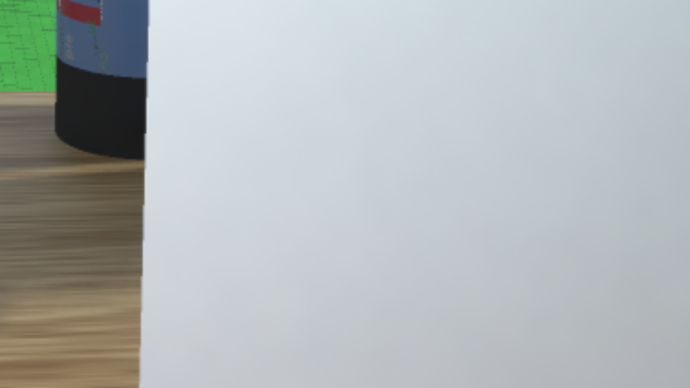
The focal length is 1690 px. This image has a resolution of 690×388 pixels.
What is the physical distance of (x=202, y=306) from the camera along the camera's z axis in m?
0.481

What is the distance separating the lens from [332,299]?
48.2 centimetres

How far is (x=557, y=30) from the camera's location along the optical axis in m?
0.458

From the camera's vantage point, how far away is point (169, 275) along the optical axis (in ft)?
1.564

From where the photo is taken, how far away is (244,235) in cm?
47.4

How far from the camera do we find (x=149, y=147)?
0.463 metres

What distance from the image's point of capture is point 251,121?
462 mm

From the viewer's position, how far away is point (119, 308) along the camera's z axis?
628 millimetres

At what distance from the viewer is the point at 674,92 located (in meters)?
0.466
